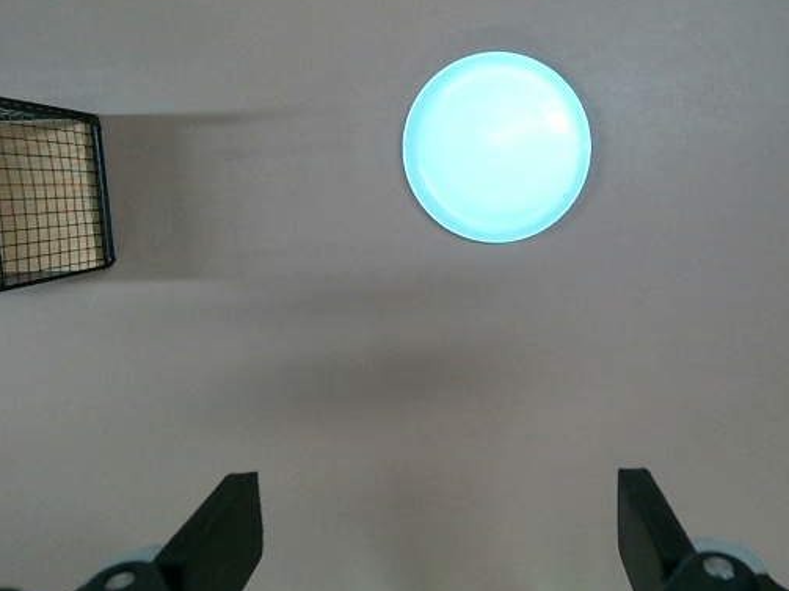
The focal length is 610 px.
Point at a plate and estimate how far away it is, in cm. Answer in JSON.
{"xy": [498, 129], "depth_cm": 60.0}
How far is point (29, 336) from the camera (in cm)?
65.7
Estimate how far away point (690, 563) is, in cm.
10.8
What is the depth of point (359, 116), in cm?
61.0
